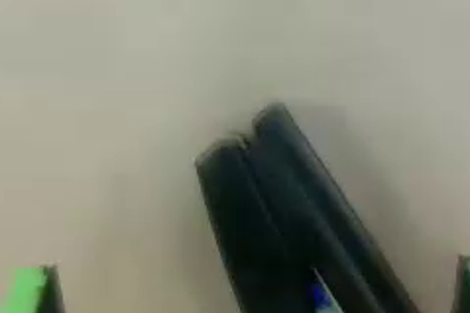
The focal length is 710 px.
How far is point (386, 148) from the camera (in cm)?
24.4
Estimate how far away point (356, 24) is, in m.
0.24
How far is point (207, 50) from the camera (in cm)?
25.0
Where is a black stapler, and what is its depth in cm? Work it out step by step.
Pixel: (319, 290)
Edge pixels: (244, 312), (376, 246)
Span in pixels = sqrt((376 - 244)**2 + (312 - 246)**2) = 148 px
Actual span ~ 4.8 cm
Depth = focal length * actual span / span in pixels = 710 * 4.8 / 148 = 23.0 cm
